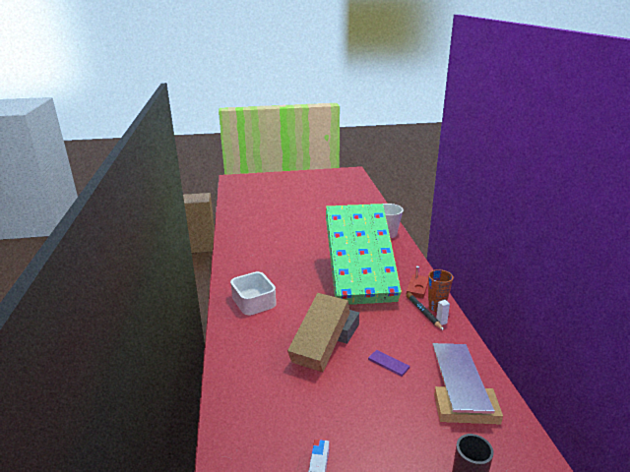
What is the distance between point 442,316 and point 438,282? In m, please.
0.070

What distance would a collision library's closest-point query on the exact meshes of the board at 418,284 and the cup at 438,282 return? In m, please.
0.022

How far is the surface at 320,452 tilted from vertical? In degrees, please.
90

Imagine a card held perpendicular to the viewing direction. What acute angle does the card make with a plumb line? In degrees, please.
27

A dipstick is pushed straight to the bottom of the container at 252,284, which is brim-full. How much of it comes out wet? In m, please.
0.039

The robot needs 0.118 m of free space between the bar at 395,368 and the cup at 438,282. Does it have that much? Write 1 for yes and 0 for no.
1

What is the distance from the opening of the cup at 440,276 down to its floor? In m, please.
0.080

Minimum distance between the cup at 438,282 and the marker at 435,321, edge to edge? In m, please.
0.012

